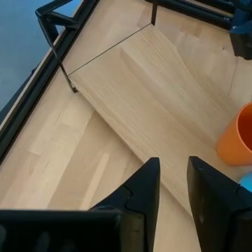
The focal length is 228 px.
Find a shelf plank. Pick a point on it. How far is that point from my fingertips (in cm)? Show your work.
Where the fingertips would meet: at (174, 168), depth ≈ 11.0 cm
Shelf plank: at (159, 92), depth ≈ 40.2 cm
Forward = object depth - fingertip depth = 40.2 - 11.0 = 29.2 cm
Right of the fingertips ≈ -0.1 cm
Down from the fingertips ≈ -8.4 cm
Straight-line distance = √(forward² + right² + down²) = √(29.2² + (-0.1)² + (-8.4)²) = 30.4 cm
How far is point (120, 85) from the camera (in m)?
0.398
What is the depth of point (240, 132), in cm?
35.3
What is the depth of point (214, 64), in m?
0.487
